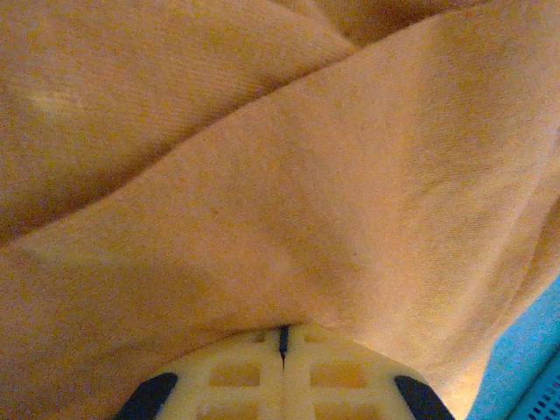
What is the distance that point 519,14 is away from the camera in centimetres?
8.8

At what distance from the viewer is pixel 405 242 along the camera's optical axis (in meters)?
0.106

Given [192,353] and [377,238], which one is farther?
[377,238]

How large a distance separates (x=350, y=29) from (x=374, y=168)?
32mm

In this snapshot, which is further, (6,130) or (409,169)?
(409,169)

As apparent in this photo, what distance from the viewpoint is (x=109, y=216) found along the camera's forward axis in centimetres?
5.6

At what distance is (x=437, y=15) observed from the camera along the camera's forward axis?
0.261 ft

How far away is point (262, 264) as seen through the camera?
77 millimetres

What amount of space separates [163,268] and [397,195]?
0.065m

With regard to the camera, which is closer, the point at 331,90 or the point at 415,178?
the point at 331,90

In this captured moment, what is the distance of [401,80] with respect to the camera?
0.081m

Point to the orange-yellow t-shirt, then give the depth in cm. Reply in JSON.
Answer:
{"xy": [263, 157], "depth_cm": 6.7}

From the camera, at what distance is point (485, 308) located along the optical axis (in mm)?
147

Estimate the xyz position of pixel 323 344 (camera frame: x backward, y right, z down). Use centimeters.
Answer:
(-7.6, 1.0, 3.0)

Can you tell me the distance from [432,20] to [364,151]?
0.111 ft

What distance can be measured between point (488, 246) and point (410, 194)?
0.044 metres

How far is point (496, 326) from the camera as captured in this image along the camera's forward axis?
0.509 ft

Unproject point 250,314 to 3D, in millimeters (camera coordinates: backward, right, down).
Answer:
(-79, -7, 24)
